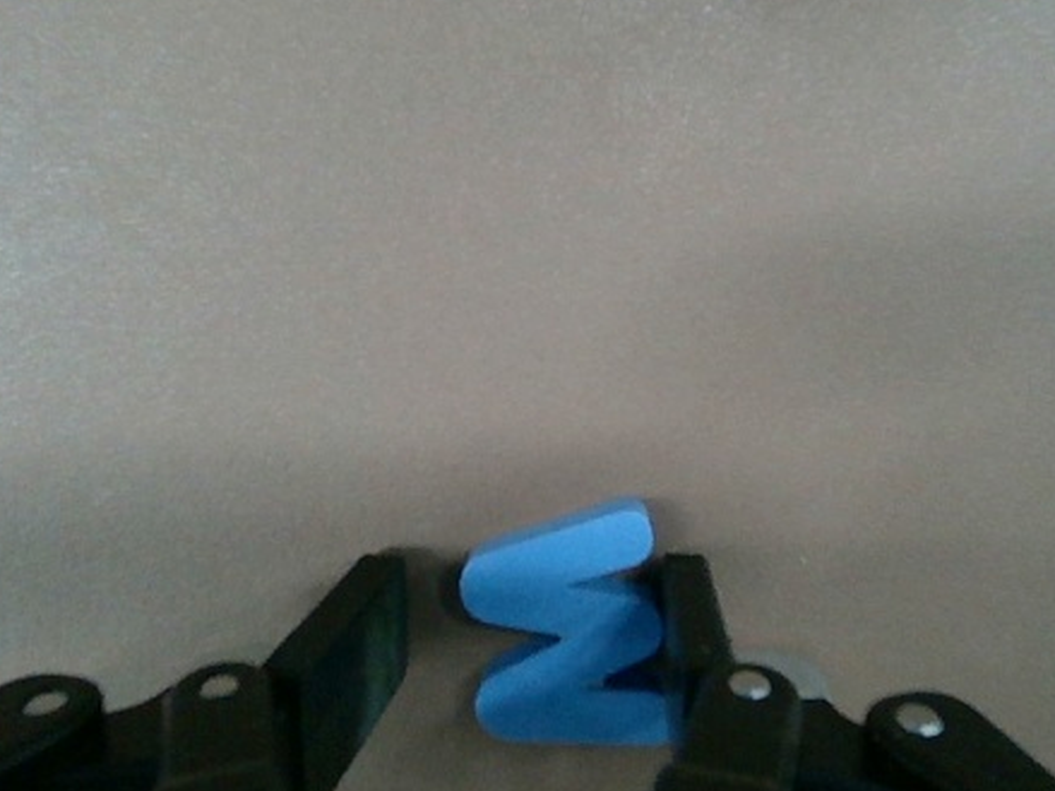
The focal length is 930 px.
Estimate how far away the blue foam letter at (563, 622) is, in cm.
14.1
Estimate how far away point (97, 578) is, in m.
0.152
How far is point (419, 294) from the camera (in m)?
0.153
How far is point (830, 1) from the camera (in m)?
0.155
